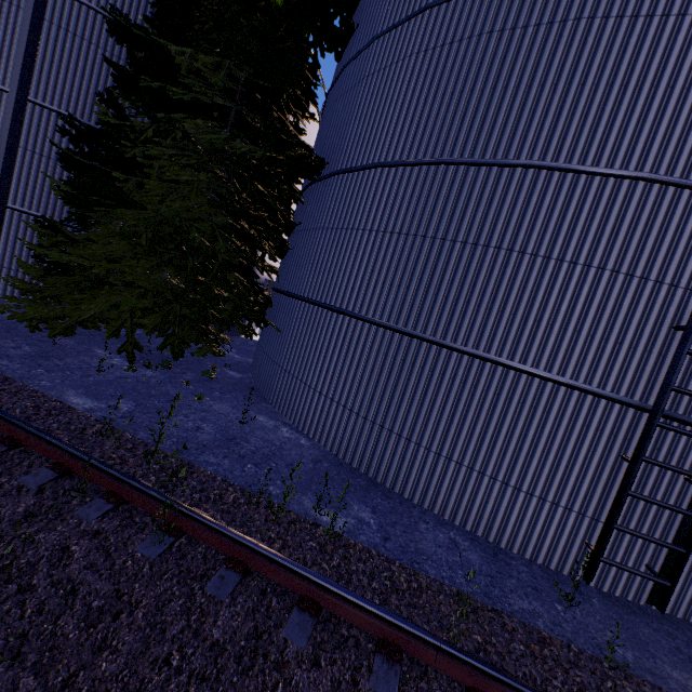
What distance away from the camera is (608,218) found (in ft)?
16.6

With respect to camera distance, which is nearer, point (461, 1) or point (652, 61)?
point (652, 61)

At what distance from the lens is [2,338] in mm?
7613

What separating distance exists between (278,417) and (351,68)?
8.93m

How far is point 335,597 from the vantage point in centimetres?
321

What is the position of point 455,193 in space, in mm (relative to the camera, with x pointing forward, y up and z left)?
(6051, 2676, -1919)

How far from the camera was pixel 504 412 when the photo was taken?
5527mm

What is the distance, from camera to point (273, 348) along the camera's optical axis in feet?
30.9

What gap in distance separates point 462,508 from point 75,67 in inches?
606

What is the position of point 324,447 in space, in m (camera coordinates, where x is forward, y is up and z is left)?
(7.19, -2.10, 0.44)

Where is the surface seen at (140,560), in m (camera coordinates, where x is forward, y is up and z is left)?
(3.12, -1.93, 1.86)

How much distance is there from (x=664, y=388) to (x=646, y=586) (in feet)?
9.94

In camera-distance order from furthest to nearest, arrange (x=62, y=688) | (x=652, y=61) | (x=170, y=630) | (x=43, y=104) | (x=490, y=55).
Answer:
(x=43, y=104) → (x=490, y=55) → (x=652, y=61) → (x=170, y=630) → (x=62, y=688)

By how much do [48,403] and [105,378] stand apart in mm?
1858

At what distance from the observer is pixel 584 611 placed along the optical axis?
15.0ft

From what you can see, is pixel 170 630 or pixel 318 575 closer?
pixel 170 630

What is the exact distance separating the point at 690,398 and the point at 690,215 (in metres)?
2.54

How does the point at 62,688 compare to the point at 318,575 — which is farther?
the point at 318,575

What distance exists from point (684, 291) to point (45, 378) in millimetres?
10468

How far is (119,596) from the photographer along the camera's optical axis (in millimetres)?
2752

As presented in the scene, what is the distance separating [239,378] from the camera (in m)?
10.1

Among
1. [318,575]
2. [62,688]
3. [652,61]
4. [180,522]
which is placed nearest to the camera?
[62,688]

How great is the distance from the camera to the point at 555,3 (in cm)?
545
